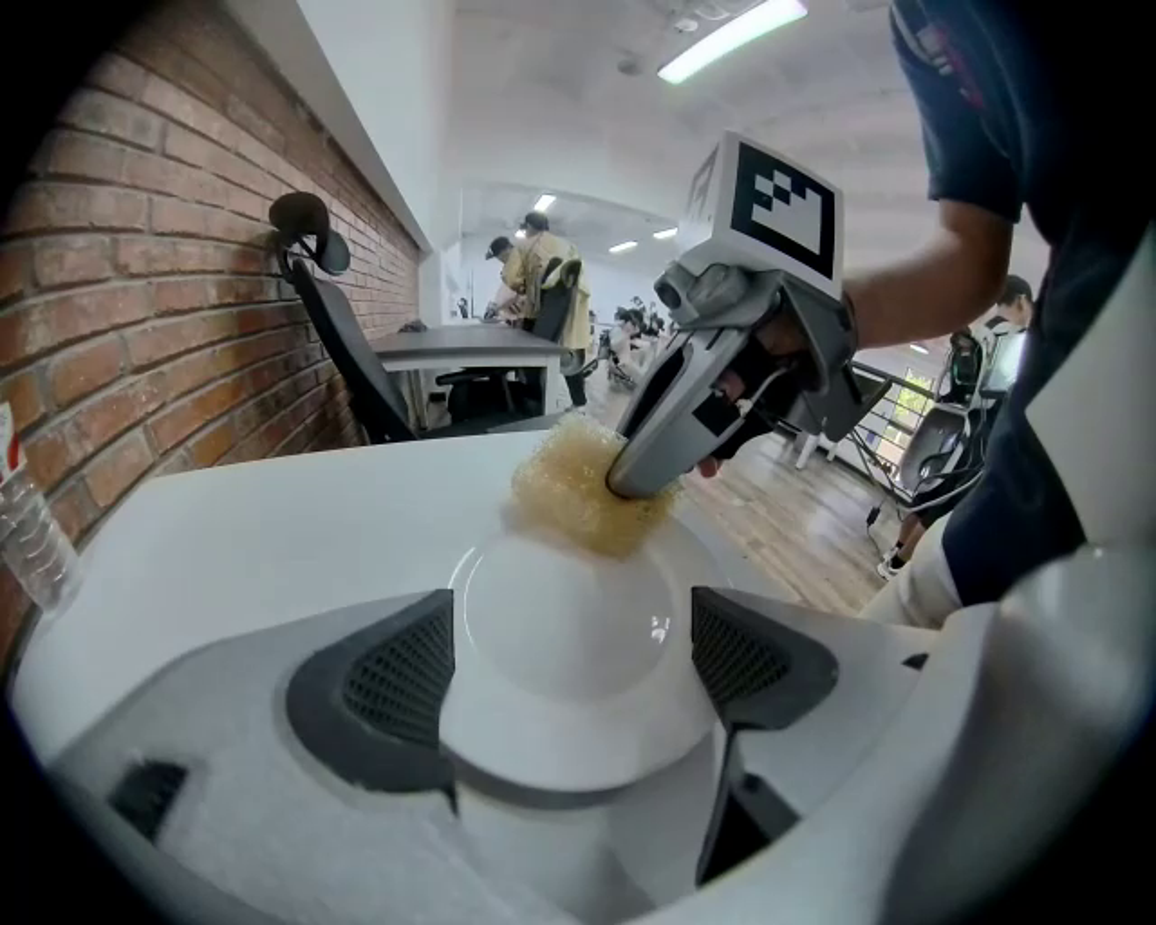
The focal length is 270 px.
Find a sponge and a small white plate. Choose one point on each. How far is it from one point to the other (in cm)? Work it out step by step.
Sponge: pixel (575, 486), depth ≈ 15.1 cm
Small white plate: pixel (568, 622), depth ≈ 11.0 cm
Difference in the image plane ≈ 5.7 cm
Depth difference = 15.1 − 11.0 = 4.1 cm
Total distance = √(difference in the image plane² + depth difference²) = √(5.7² + 4.1²) = 7.0 cm
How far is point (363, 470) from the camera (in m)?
0.192
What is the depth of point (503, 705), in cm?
7.4
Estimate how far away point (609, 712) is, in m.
0.076
